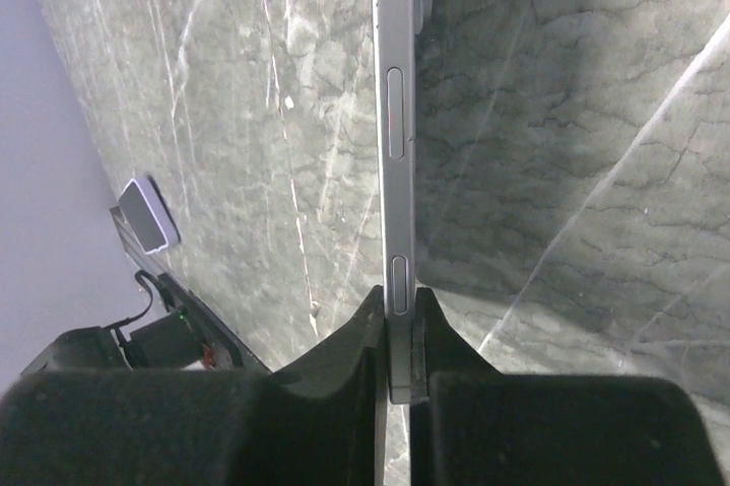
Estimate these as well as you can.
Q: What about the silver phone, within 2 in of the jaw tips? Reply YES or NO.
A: NO
